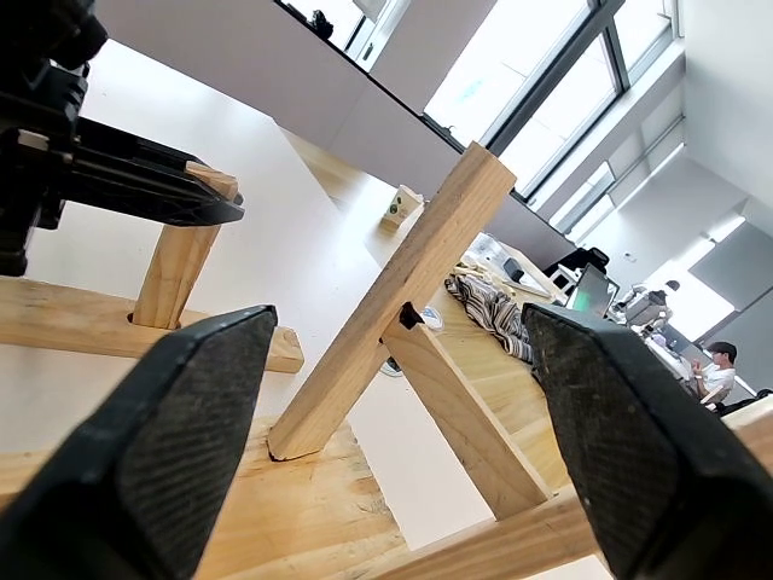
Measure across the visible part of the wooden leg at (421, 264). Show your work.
Real size ≈ 20.5 cm
Edges: (285, 459), (496, 159)
Size in the image = √((496 − 285)² + (459 − 159)²) = 367 px
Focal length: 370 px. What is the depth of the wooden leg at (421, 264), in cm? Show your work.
Depth = focal length × real size / size in the image = 370 × 20.5 / 367 = 20.7 cm
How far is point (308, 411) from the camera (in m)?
0.21
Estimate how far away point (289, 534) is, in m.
0.19
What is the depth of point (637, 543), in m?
0.06
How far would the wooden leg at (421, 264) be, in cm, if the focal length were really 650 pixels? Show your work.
Depth = focal length × real size / size in the image = 650 × 20.5 / 367 = 36.3 cm
